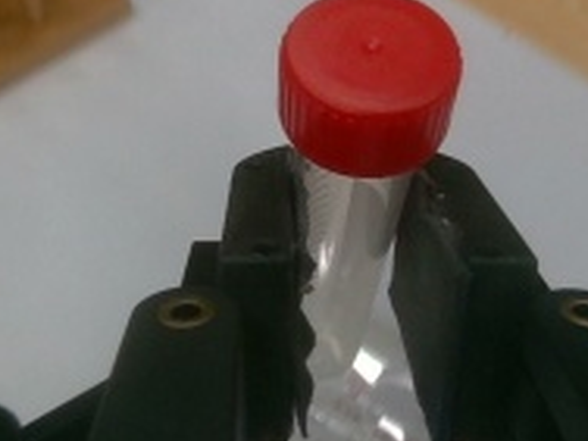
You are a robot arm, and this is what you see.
Which sits in front relative to the camera, the red-capped tube near (370, 86) or point (17, 4)?
A) point (17, 4)
B) the red-capped tube near (370, 86)
=> B)
Say which is nearer to the lens: point (354, 4) or point (523, 157).
A) point (354, 4)
B) point (523, 157)
=> A)
Report the depth value at point (489, 54).
A) 63.5 centimeters
B) 17.7 centimeters
C) 33.5 centimeters
=> C)
For this image, determine the depth of point (470, 120).
A) 31.1 centimeters
B) 52.9 centimeters
=> A)
